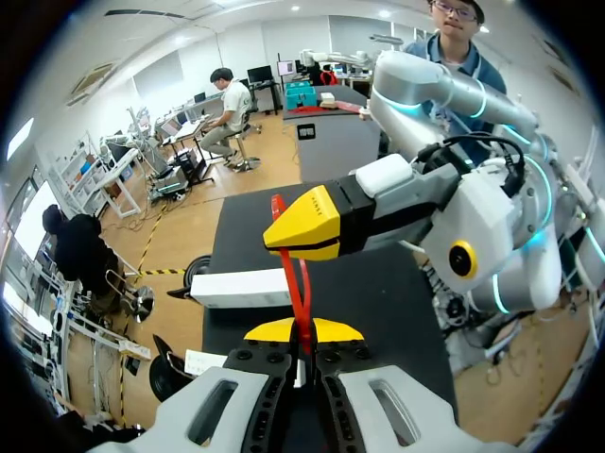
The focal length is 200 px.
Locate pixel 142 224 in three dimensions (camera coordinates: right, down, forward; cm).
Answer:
(-223.4, -12.5, 203.8)

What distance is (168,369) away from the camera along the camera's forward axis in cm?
50.5

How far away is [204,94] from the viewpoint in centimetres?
358.8

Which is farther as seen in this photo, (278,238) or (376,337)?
(376,337)

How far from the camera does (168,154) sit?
3.31m

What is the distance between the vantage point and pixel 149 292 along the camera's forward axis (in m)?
1.41

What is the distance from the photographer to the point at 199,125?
193.0 centimetres

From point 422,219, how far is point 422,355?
47.9cm

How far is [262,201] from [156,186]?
2.31m

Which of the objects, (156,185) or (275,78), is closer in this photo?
(156,185)

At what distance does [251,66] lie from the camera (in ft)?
10.97

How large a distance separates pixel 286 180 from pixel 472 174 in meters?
2.29

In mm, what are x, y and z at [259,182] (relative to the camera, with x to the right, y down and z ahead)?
(-569, -608, 2302)

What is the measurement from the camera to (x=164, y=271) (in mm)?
1553

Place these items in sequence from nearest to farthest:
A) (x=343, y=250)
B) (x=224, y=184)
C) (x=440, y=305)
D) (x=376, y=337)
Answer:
(x=343, y=250) → (x=376, y=337) → (x=440, y=305) → (x=224, y=184)

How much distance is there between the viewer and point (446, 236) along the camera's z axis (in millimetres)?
120

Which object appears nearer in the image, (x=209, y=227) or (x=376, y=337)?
(x=376, y=337)

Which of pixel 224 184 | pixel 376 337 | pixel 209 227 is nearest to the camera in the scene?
pixel 376 337

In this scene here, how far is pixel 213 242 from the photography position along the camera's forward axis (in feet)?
5.76

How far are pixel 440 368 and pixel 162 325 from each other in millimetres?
1858

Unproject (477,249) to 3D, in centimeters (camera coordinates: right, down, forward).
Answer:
(10.7, 1.0, 9.1)

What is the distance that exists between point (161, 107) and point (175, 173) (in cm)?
389.6

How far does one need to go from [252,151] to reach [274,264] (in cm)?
268.2
